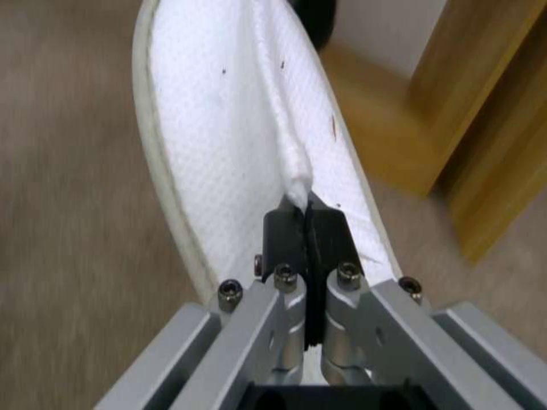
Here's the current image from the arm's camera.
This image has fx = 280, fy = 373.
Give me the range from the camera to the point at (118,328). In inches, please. 13.4
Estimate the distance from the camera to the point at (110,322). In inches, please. 13.5
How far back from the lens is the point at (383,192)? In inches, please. 24.7
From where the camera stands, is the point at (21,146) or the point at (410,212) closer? point at (21,146)
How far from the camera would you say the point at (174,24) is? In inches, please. 7.1
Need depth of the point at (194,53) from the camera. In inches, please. 6.9
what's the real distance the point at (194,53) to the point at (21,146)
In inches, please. 18.8
